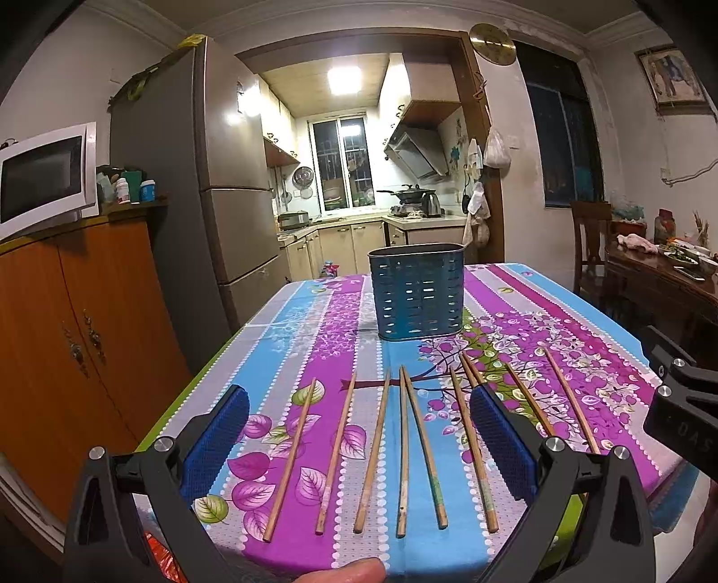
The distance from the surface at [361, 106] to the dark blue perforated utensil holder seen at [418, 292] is 362.3 cm.
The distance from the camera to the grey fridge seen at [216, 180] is 80.8 cm.
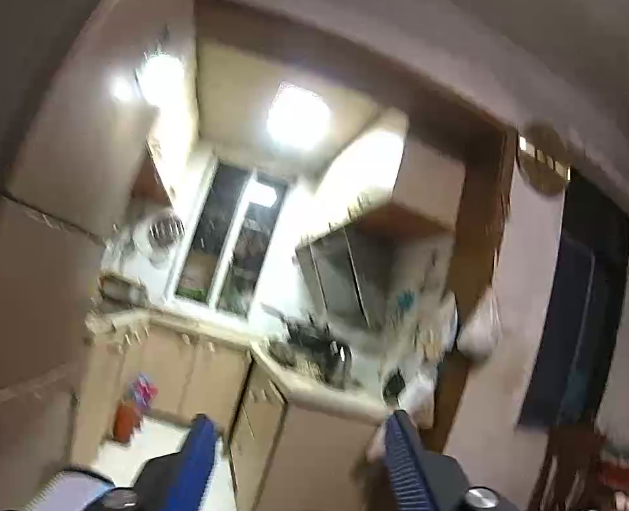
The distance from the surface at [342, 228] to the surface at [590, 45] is 168.9 cm.
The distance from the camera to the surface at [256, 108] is 264.8 cm.
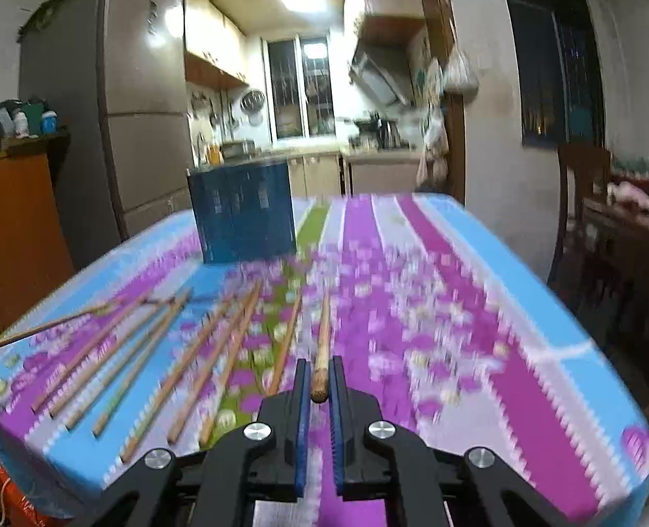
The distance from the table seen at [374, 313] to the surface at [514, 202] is 160.0 cm.
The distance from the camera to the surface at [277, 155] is 312.0 cm.
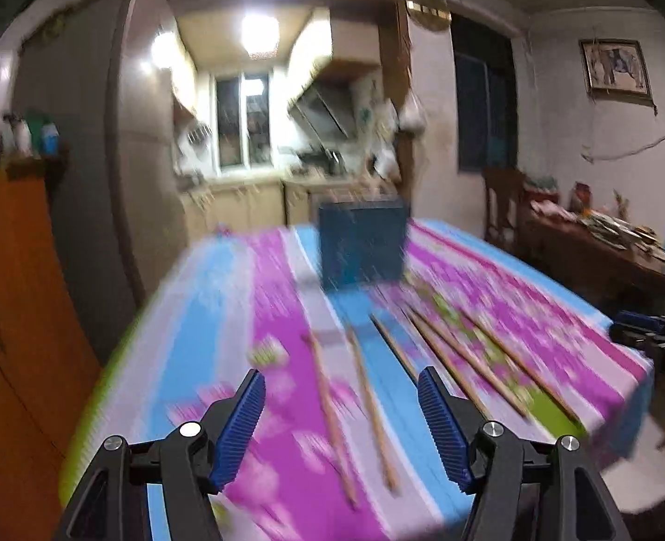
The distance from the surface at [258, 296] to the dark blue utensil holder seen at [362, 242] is 18.4 cm.
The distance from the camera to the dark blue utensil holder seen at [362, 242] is 42.4 cm.
